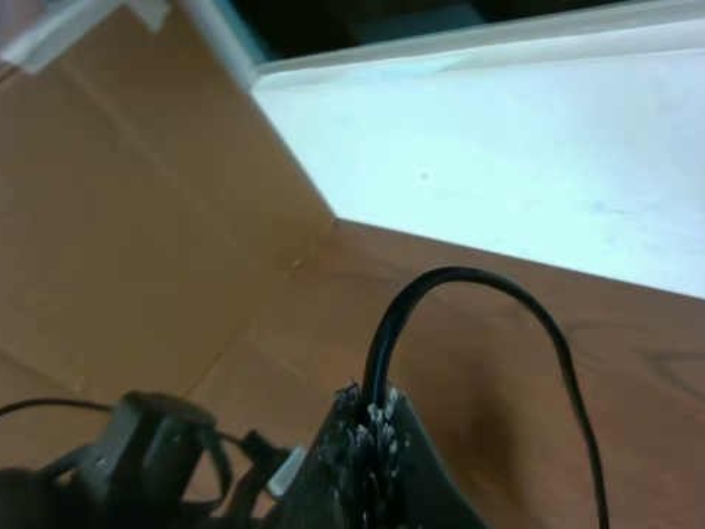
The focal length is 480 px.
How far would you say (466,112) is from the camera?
61.6 cm

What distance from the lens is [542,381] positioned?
633 millimetres

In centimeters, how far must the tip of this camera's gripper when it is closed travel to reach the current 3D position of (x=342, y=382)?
72.4

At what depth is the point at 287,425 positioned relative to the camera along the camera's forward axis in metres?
0.80

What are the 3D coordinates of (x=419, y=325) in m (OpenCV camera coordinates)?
(0.112, 0.102, 0.798)

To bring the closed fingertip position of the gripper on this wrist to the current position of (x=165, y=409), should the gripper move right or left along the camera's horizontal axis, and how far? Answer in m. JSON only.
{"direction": "left", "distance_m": 0.135}

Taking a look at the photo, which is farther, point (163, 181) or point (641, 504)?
point (163, 181)

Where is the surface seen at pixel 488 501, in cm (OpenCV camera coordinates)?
(16.4, 28.6, 56.9)

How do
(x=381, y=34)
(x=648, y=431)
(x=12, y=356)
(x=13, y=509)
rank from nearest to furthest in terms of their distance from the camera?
(x=13, y=509)
(x=648, y=431)
(x=381, y=34)
(x=12, y=356)

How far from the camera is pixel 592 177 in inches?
22.17

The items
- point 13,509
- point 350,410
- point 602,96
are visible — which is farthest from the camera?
point 602,96

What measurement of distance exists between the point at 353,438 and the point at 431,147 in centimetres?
68.1

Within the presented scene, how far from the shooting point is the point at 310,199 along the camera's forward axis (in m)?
1.08

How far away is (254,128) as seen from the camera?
95.5 centimetres

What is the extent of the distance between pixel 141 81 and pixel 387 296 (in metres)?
0.56

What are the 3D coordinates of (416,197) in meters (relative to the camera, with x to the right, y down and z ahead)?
(0.115, -0.119, 0.851)

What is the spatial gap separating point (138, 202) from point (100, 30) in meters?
0.28

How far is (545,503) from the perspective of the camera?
21.20 inches

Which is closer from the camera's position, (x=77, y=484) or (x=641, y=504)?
(x=77, y=484)

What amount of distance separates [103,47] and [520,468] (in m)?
0.87

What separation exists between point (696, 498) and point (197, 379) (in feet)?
2.78

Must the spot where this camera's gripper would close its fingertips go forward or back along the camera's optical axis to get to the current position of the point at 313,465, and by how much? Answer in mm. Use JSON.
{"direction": "back", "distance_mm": 28}

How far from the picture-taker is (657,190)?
0.52 m

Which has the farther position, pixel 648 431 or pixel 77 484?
pixel 648 431

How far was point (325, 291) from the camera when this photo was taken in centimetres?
97.6

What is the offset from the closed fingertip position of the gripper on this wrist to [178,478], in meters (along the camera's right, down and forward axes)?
(-0.124, 0.117, 0.243)

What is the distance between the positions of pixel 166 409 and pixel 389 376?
1.526 ft
